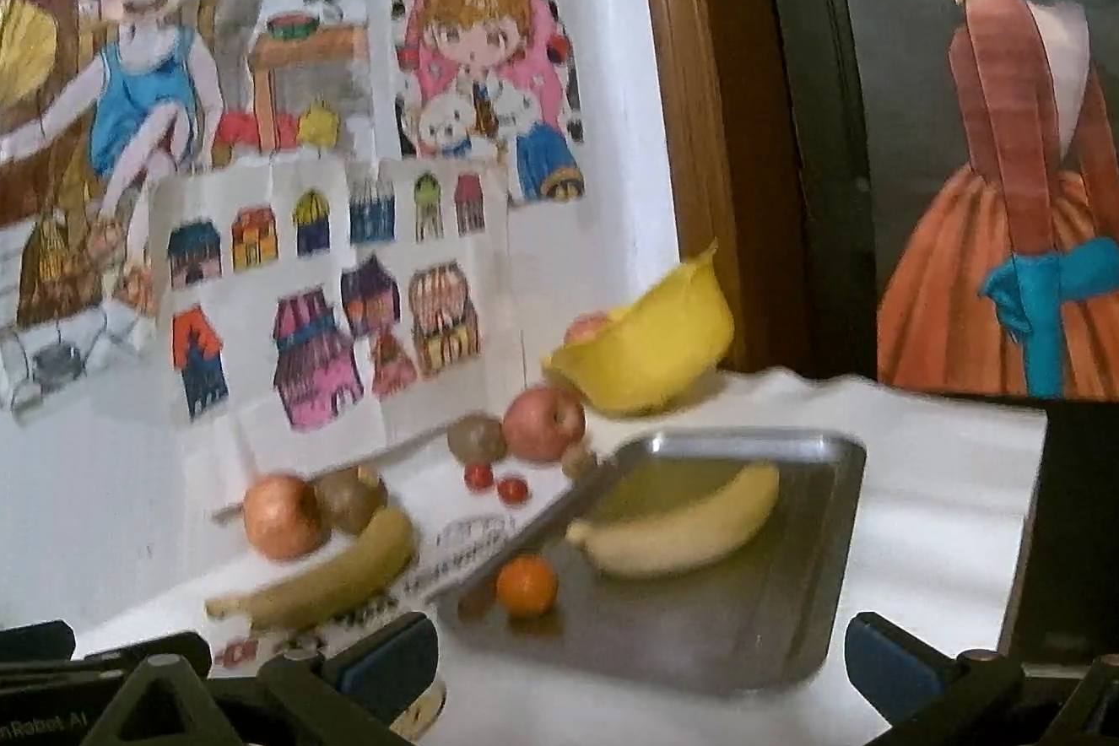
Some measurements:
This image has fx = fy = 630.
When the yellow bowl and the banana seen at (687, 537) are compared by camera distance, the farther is the yellow bowl.
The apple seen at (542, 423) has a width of 7.2 cm.
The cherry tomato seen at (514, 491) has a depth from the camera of 47.7 cm.
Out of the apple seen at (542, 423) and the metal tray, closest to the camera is the metal tray.
